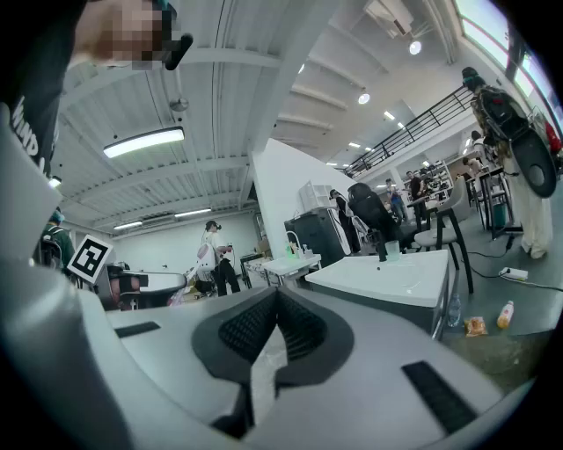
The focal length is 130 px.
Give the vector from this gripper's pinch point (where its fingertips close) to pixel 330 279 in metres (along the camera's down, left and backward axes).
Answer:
(0.263, -0.283, -0.572)

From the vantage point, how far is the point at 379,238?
0.657 metres

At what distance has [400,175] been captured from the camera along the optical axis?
4.448m

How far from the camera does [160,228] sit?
3926mm

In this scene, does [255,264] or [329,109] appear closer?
[255,264]

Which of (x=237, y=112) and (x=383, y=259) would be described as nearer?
(x=383, y=259)

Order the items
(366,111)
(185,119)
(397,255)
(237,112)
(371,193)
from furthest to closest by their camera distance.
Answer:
(366,111)
(237,112)
(185,119)
(371,193)
(397,255)

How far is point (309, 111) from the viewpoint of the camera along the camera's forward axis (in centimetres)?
518.5

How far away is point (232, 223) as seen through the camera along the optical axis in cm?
479.6

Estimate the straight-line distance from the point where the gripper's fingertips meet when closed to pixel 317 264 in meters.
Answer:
1.347

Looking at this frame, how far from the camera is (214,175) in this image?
294.3cm

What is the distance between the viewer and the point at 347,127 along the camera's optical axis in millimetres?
5789

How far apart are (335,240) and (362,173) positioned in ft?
19.381

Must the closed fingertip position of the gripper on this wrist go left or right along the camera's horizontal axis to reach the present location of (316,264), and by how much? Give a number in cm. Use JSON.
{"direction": "right", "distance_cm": 38.2}

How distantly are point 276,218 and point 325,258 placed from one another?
36.96 inches

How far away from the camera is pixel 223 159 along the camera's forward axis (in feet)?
8.015

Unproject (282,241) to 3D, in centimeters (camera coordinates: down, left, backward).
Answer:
(29.5, -3.8, -203.0)

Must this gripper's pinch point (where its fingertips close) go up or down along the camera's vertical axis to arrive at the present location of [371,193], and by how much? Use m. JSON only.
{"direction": "up", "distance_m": 0.302}

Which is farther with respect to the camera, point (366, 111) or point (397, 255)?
point (366, 111)

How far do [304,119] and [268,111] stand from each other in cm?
567.0

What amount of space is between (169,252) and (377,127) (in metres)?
11.034

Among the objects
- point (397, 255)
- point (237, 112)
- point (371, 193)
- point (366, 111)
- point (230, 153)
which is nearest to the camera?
point (397, 255)

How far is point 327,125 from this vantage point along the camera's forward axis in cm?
621.0

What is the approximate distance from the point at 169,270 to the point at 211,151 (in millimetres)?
4421

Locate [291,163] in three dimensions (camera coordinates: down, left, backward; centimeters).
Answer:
(-164.8, -31.8, -357.9)

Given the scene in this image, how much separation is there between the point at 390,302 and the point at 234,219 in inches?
196.91

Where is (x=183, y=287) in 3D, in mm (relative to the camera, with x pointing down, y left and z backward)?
(112, 164, -183)
